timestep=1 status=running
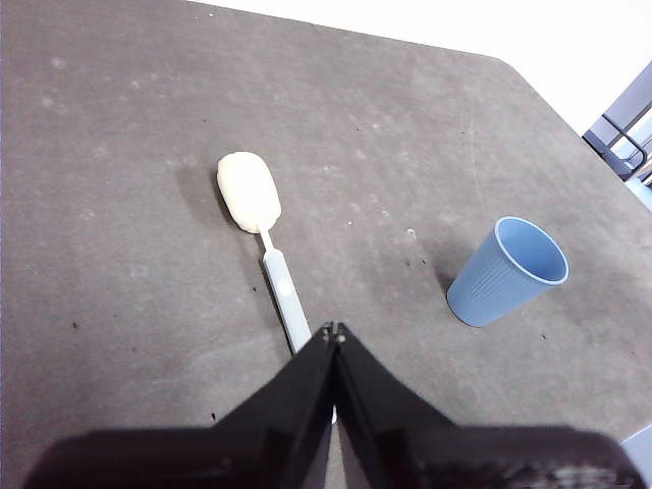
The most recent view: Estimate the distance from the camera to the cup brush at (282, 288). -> Along the camera's viewing axis, the cup brush at (282, 288) is 41.7 cm out.
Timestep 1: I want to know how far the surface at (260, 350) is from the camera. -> Seen from the camera, the surface at (260, 350) lies at a depth of 38.6 cm.
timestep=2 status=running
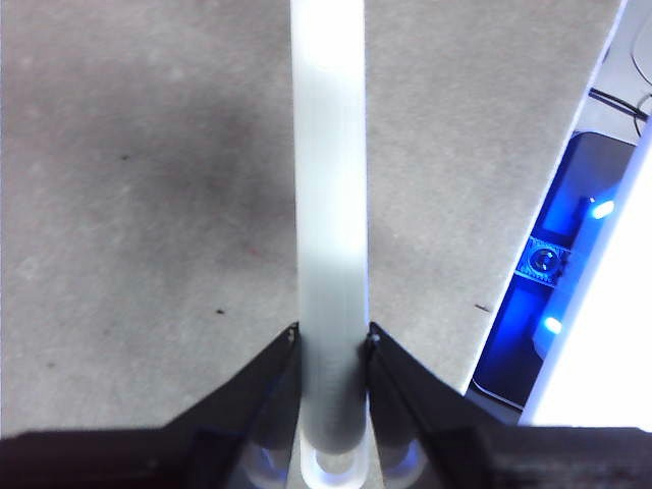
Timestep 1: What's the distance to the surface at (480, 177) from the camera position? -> The camera's distance to the surface at (480, 177) comes out to 70.6 cm.
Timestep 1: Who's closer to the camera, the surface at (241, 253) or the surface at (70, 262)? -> Of the surface at (70, 262) and the surface at (241, 253), the one nearer the lens is the surface at (70, 262).
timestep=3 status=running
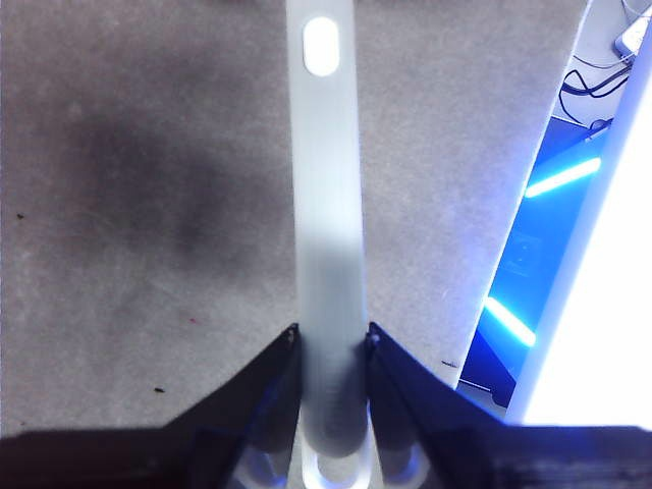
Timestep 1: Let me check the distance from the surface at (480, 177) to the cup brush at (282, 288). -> As the crow flies, the surface at (480, 177) to the cup brush at (282, 288) is 42.0 cm.
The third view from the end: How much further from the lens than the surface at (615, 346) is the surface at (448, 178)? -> Measured from the camera, the surface at (448, 178) sits behind the surface at (615, 346) by 9.3 cm.
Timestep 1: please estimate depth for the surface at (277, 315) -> The z-distance from the camera to the surface at (277, 315) is 41.5 cm.
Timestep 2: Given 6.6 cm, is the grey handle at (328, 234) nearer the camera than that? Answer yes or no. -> no
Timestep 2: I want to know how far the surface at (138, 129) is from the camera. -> The camera's distance to the surface at (138, 129) comes out to 30.4 cm.
